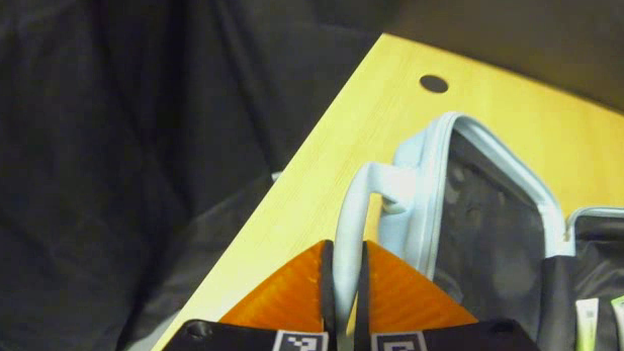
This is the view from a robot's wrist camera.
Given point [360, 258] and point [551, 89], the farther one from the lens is point [551, 89].
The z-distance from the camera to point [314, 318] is 0.091 m.
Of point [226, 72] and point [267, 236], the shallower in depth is point [267, 236].
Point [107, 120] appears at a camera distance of 0.493 m.
